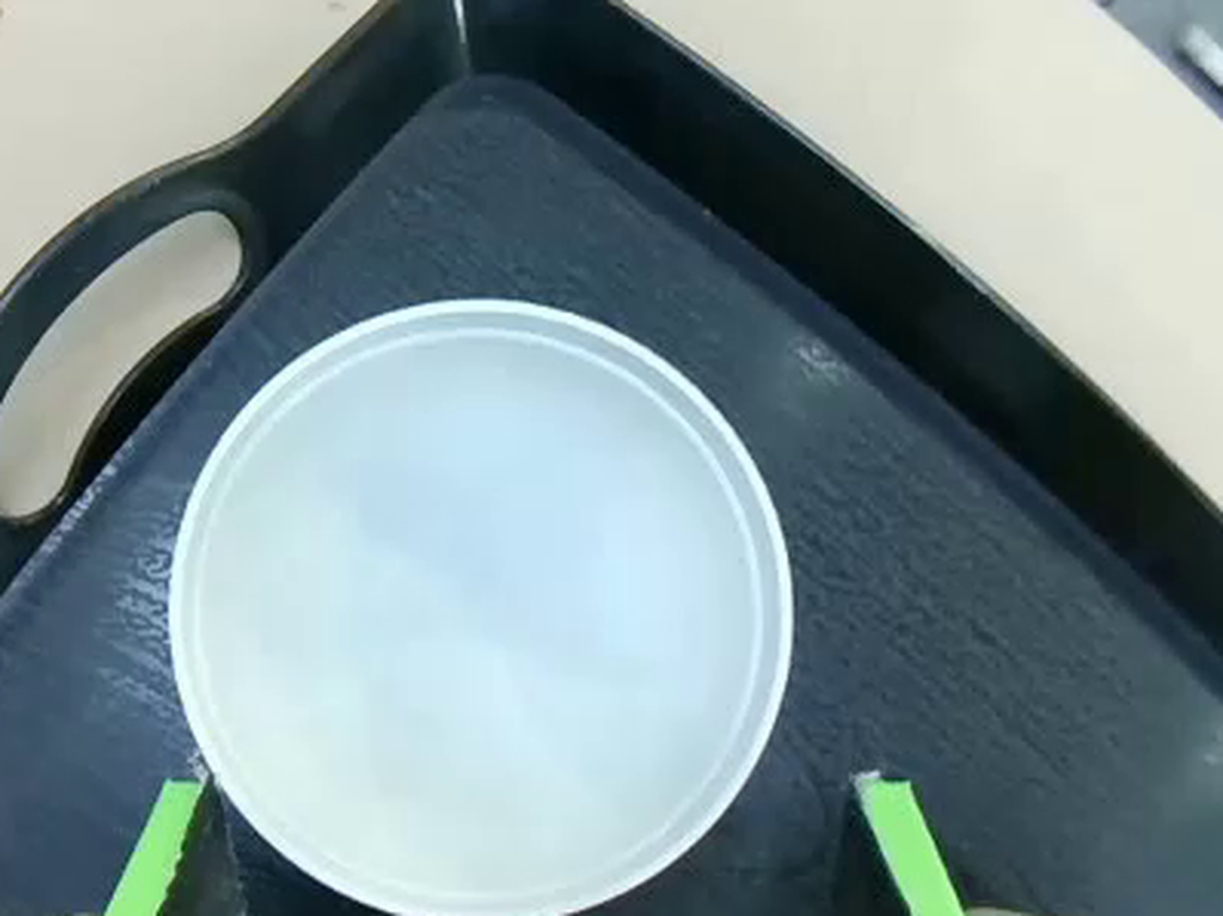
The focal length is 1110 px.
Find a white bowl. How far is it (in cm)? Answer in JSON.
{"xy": [485, 608], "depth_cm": 24.2}
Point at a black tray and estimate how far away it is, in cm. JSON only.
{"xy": [997, 614], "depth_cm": 26.8}
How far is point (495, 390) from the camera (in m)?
0.220
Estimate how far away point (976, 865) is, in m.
0.255
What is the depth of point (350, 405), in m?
0.210
